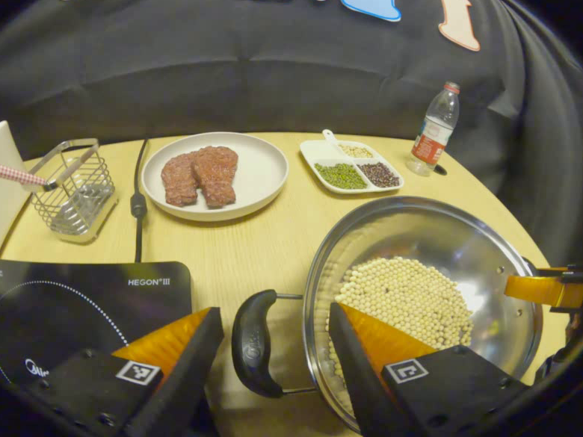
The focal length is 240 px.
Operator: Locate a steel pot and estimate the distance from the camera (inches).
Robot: [436, 227], 9.3 in
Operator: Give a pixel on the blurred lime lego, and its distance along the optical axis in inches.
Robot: no blurred lime lego in view
